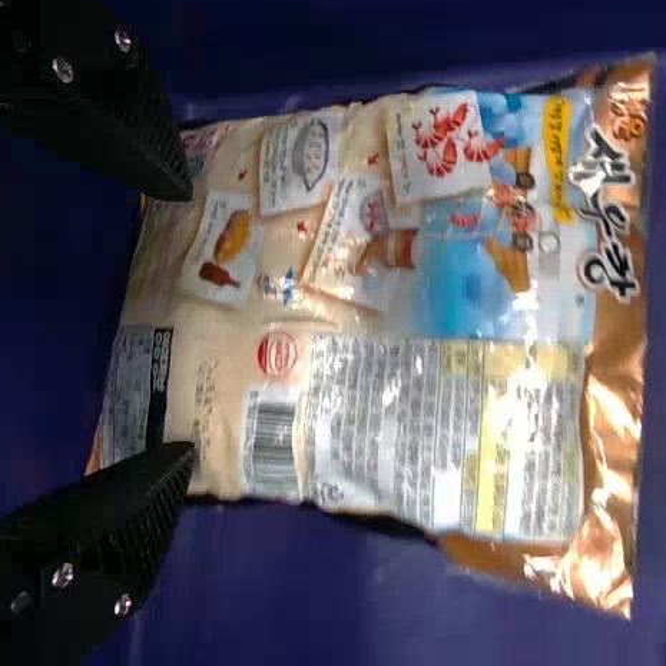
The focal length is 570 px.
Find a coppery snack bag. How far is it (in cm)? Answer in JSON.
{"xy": [411, 347], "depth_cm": 17.7}
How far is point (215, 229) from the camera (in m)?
0.201
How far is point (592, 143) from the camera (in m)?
0.178
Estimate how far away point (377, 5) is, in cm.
19.3
